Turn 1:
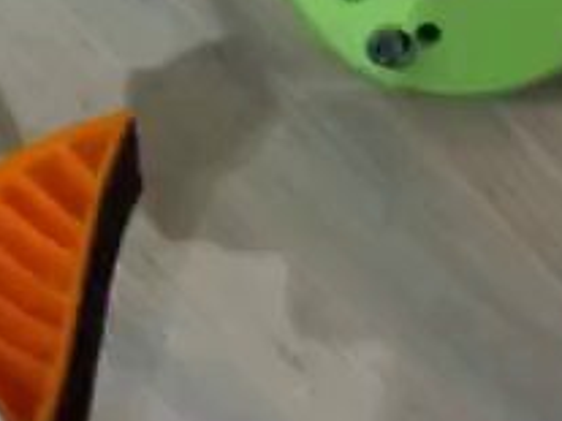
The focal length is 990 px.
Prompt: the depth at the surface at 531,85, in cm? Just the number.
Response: 25.4

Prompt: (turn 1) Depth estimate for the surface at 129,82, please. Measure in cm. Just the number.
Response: 27.1

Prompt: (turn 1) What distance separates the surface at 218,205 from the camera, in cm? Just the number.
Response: 28.1

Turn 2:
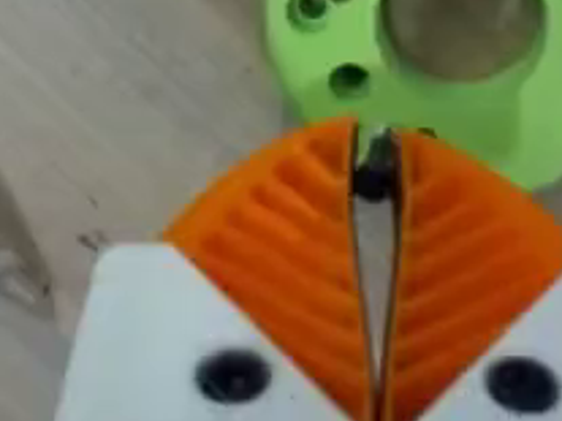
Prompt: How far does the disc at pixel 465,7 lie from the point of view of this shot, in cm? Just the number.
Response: 23.4

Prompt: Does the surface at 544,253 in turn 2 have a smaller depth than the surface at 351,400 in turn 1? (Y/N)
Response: Y

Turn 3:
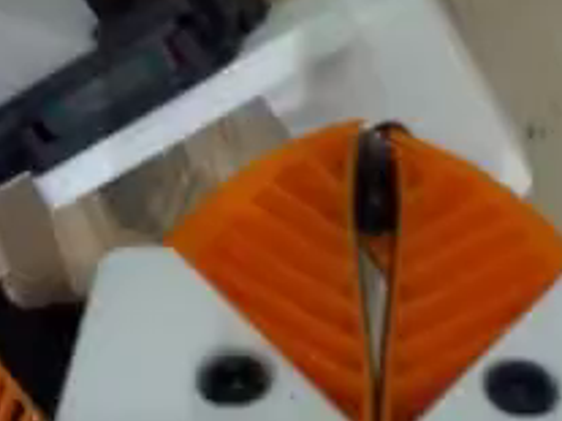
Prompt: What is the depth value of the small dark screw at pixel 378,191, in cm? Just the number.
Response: 16.3

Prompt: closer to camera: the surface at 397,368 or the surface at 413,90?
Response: surface at 397,368

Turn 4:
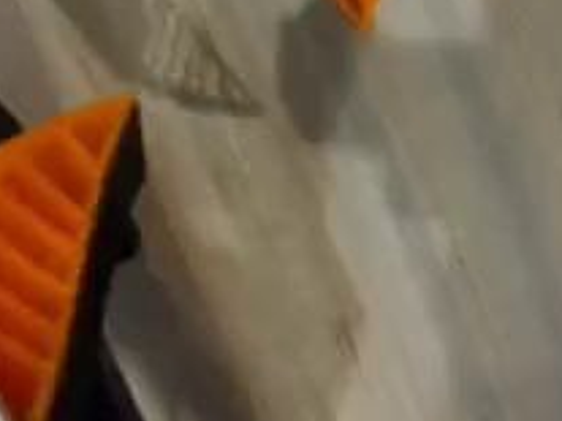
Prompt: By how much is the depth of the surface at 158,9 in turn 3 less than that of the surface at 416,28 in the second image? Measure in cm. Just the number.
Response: 5.0

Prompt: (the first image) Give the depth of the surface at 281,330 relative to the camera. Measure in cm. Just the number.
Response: 29.2

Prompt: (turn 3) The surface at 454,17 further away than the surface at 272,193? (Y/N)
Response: Y

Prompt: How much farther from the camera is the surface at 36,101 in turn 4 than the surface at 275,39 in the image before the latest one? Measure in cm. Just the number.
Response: 25.6

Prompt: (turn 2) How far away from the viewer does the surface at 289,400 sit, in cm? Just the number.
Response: 13.7

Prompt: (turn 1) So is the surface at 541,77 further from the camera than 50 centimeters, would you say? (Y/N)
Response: N

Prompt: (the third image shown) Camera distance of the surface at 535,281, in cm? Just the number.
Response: 13.9

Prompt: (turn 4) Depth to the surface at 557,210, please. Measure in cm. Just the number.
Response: 40.5

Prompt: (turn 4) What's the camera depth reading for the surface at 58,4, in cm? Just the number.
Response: 42.8

